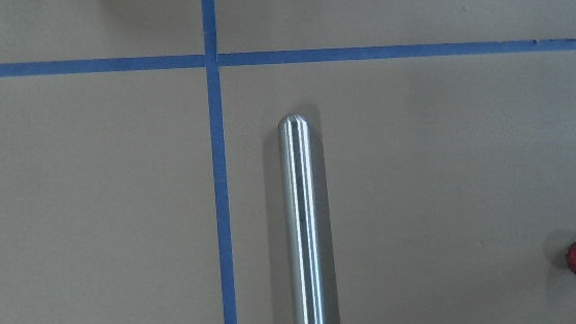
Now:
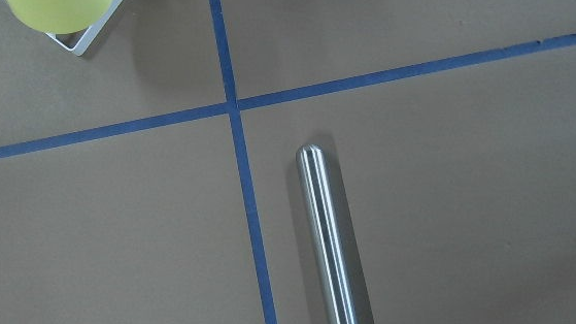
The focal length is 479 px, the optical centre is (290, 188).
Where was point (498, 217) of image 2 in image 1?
[474, 214]
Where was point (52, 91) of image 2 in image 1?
out of view
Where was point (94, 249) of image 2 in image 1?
[28, 204]
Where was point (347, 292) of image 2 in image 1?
[318, 278]
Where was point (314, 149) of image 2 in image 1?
[300, 120]
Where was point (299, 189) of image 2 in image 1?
[275, 162]
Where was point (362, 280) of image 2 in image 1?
[331, 266]
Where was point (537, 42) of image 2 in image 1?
[533, 42]
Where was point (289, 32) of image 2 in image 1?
out of view
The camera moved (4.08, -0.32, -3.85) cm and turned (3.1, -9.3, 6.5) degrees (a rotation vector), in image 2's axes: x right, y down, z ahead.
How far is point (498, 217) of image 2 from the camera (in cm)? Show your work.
In image 1: (474, 214)
Lens distortion: small
Without the rotation = (474, 214) rotated by (-3.1, 9.3, -6.5) degrees = (574, 216)
Shift in x = 574 - 498 = 76 px
Pixels from centre = 574 - 290 = 284 px
Depth = (focal length * move right - pixels from centre * move ahead) / shift = (479 * 4.08 - 284 * (-3.85)) / 76 = (1954.32 - (-1093.4)) / 76 = 3047.72 / 76 = 40.1 cm
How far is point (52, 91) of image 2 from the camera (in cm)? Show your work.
In image 1: out of view, so can't triangulate
Estimated depth ~ 43.0 cm
